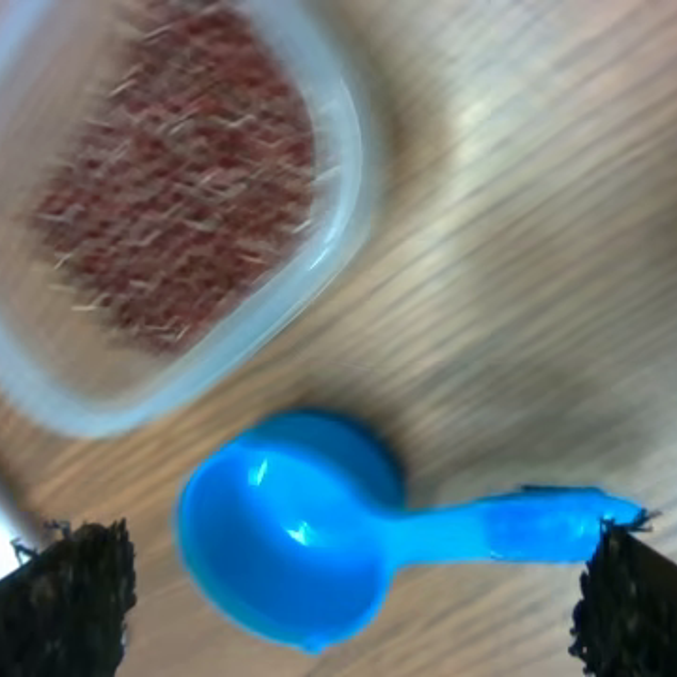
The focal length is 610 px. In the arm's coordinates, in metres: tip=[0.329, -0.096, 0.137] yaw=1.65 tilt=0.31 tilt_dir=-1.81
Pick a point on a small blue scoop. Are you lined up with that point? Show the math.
Small blue scoop: at (301, 535)
Where the gripper would land: (482, 306)
Gap right in the image ≈ -0.066 m
Gap up in the image ≈ -0.100 m
Image right, in the arm's axes = (cos(yaw), sin(yaw)) = (cos(1.65), sin(1.65)) = (-0.079, 0.997)
Image up, in the arm's axes = (-sin(yaw), cos(yaw)) = (-0.997, -0.079)
Move = gap right * image right + gap up * image up = -0.066 * (-0.079, 0.997) + (-0.100) * (-0.997, -0.079) = (0.105, -0.058) m
Goal = tip + move = (0.329, -0.096) + (0.105, -0.058) = (0.434, -0.154) m
Length of the move = sqrt(0.105^2 + (-0.058)^2) = 0.120 m
Lined up (within 0.02 m)? 0.120 >= 0.02, so no
